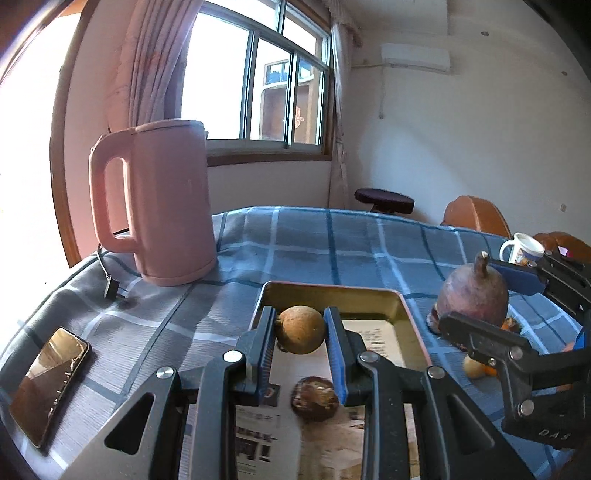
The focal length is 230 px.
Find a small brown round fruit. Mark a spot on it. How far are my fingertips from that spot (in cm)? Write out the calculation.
Where the fingertips would meet: at (297, 313), depth: about 13.1 cm
Small brown round fruit: at (300, 329), depth: about 10.2 cm
Forward = object depth - fingertip depth = 10.2 - 13.1 = -2.9 cm
Right of the fingertips: about 0.2 cm
Down from the fingertips: about 0.0 cm
Total distance = sqrt(forward^2 + right^2 + down^2) = sqrt((-2.9)^2 + 0.2^2 + 0.0^2) = 2.9 cm
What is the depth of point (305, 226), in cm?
42.0
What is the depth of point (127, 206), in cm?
24.1
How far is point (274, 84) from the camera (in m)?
1.42
